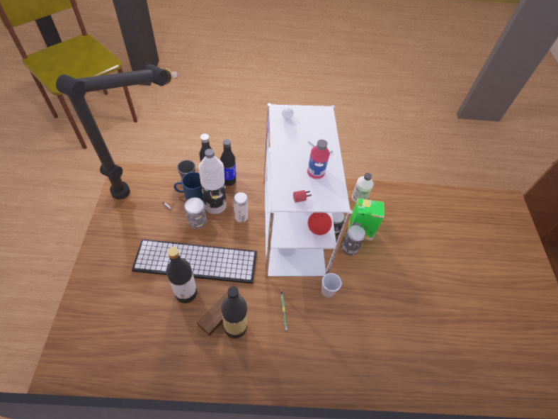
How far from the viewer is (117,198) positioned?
5.159 feet

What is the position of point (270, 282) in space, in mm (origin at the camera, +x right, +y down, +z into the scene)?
(-32, 263, 1423)

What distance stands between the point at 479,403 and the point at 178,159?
81.52 inches

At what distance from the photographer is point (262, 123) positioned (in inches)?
110.34

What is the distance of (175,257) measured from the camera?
1133mm

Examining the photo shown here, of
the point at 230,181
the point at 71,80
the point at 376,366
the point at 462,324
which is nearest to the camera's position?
the point at 71,80

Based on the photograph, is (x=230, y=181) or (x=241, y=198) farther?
(x=230, y=181)

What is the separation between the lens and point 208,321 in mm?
1295

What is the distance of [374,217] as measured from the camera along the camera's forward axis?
56.11 inches

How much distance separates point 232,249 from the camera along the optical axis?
147.3 cm

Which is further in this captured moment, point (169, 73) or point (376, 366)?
point (169, 73)

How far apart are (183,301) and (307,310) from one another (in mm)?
427

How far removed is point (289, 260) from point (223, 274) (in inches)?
9.78

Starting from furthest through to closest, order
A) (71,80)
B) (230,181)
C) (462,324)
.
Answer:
(230,181)
(462,324)
(71,80)

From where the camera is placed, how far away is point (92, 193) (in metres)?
2.367

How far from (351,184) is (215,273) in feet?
2.307

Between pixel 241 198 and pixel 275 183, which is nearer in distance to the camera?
pixel 275 183

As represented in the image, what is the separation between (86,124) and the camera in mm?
1261

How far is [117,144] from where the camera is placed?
8.537ft

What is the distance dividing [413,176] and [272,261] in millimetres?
1522

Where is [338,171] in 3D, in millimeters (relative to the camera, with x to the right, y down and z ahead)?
(180, -113, 1188)

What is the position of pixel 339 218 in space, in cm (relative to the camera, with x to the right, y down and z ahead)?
(22.7, 3.2, 147.8)

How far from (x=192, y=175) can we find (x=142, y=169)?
0.837ft
